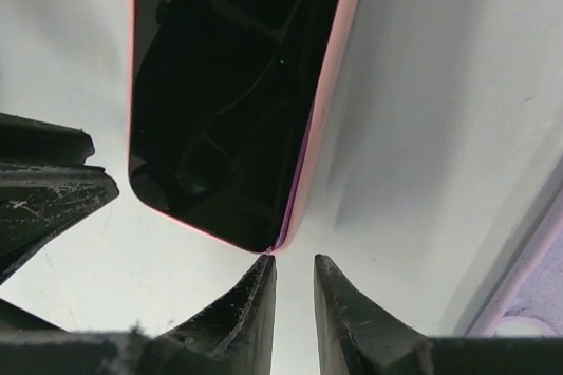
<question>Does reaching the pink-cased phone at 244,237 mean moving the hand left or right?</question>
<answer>left</answer>
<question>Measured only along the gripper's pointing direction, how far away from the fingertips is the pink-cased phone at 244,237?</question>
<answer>0.014 m</answer>
